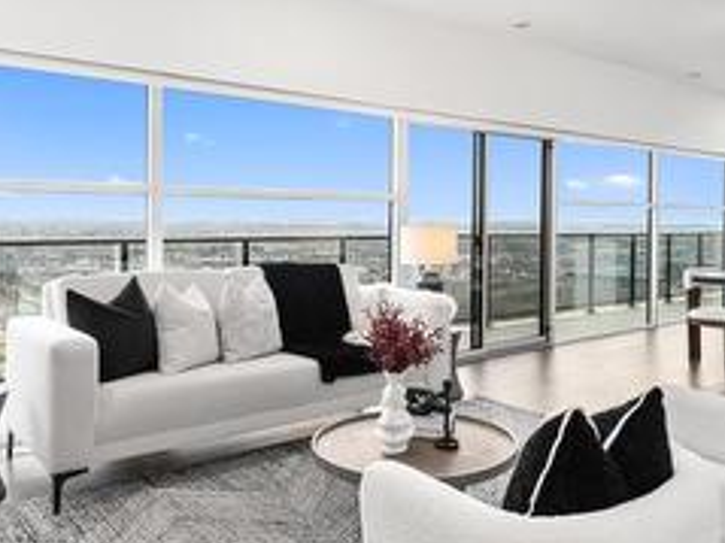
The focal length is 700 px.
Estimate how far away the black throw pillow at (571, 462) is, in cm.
129.4
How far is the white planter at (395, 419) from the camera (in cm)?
260.7
